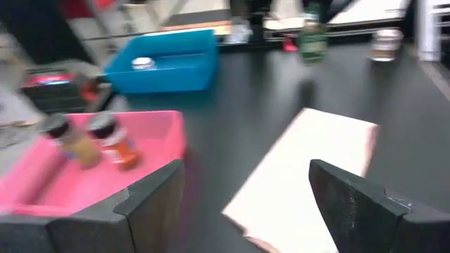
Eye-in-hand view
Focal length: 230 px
Prompt: Which image direction, right or left, takes a centred tool toward the spice jar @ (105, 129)?
Response: Left.

Prompt: Going by the picture, should the spice jar be shifted left or right to make it more off-centre?
Response: Left.

